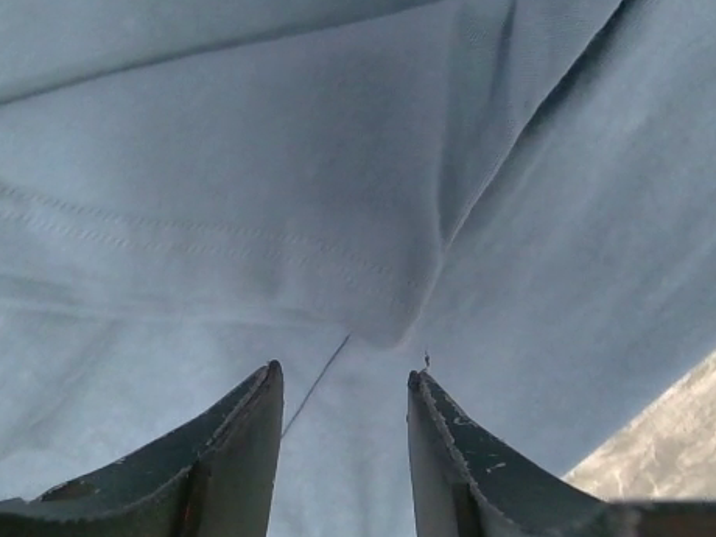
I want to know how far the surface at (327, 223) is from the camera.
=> 16.9 centimetres, roughly.
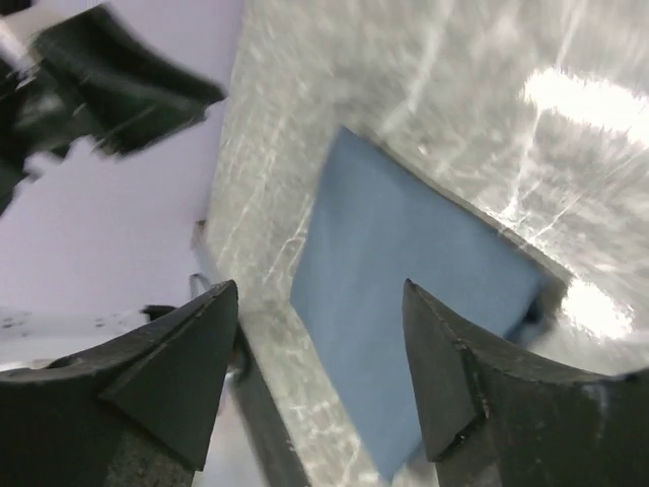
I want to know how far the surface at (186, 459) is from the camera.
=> 9.8 centimetres, roughly.
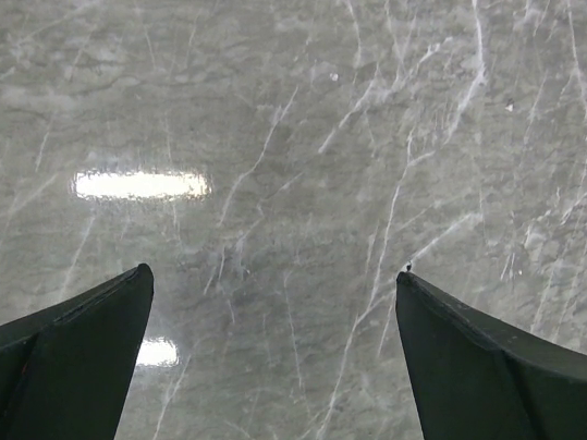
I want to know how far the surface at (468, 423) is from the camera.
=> 8.9 centimetres, roughly.
